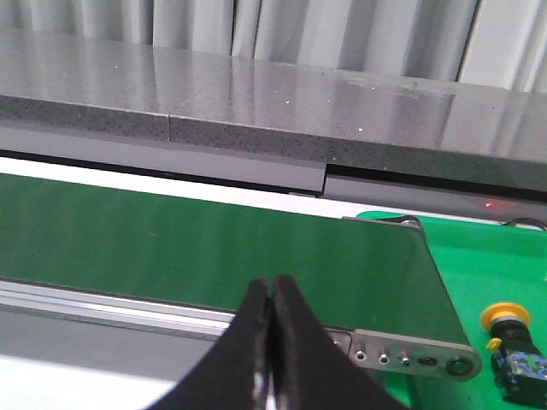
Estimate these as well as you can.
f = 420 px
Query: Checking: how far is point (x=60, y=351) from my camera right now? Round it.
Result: 12 inches or so.
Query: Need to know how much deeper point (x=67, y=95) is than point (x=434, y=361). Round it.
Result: 13 inches.
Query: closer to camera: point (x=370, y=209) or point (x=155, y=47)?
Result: Point (x=370, y=209).
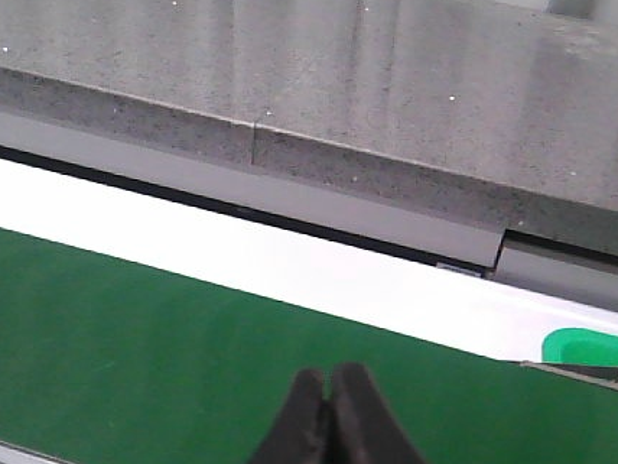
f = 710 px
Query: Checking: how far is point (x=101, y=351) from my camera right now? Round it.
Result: 15 inches or so.
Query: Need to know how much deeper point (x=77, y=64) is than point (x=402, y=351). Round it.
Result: 9 inches.
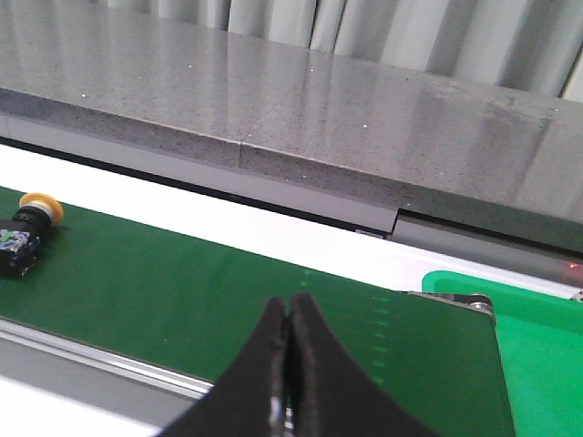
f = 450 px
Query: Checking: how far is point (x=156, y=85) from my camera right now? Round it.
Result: 28 inches or so.
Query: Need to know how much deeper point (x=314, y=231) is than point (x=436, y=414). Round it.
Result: 11 inches.
